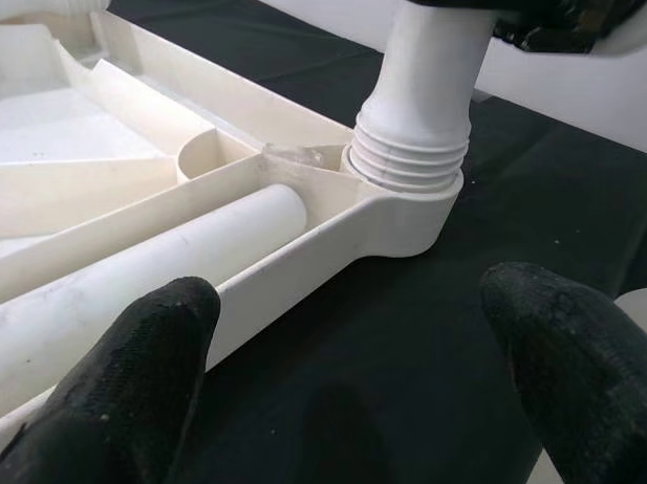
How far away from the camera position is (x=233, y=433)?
13.8cm

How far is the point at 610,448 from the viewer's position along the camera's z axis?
0.199ft

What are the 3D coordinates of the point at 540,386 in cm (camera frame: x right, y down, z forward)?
(3.8, 2.5, 7.4)

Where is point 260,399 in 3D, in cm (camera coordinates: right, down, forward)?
(-2.2, 5.5, 14.8)

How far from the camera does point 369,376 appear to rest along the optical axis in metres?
0.162

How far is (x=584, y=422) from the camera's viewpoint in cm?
6.4

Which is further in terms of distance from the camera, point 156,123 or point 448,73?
point 156,123

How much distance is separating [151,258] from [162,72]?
0.764 feet

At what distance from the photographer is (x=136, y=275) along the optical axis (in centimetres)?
13.8

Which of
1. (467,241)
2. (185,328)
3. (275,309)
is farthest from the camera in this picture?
(467,241)

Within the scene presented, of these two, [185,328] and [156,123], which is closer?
[185,328]

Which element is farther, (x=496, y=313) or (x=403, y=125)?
(x=403, y=125)

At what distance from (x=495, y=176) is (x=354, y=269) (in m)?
0.145

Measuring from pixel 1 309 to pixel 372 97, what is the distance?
0.155 meters

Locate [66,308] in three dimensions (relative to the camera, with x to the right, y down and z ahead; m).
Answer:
(-0.076, 0.020, 0.124)

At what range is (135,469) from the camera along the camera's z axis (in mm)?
62

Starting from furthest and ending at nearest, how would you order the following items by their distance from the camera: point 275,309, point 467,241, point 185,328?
point 467,241
point 275,309
point 185,328

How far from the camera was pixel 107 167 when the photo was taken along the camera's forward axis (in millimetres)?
189

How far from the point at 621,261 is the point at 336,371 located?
18.5 cm

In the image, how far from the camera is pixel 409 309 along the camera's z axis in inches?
7.48

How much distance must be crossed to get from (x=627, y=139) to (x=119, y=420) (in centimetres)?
42.7

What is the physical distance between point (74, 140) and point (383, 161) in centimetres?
19.3

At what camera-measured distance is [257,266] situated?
0.453 feet
